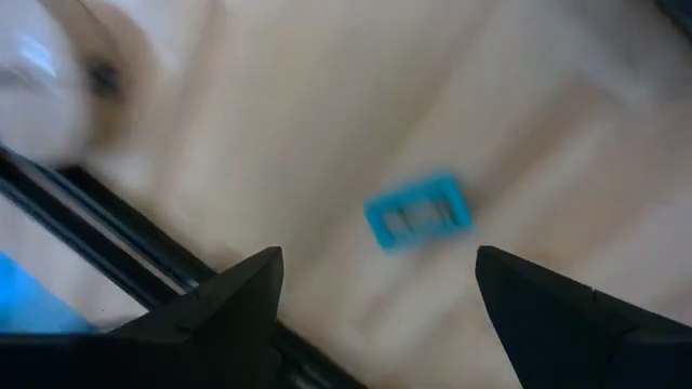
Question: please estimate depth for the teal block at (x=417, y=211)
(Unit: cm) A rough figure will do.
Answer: 23 centimetres.

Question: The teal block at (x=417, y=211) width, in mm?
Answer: 39 millimetres.

